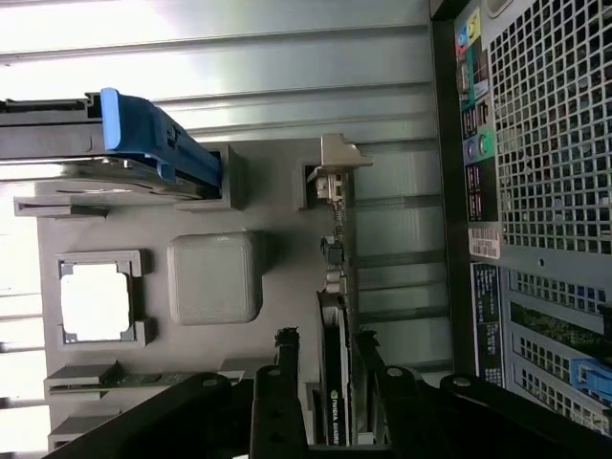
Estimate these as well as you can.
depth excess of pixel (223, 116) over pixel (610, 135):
0.129 metres
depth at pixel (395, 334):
0.266 metres
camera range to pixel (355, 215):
0.264 metres
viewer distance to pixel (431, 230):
0.263 metres
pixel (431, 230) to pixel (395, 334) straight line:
0.077 metres
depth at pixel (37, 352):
0.264 metres
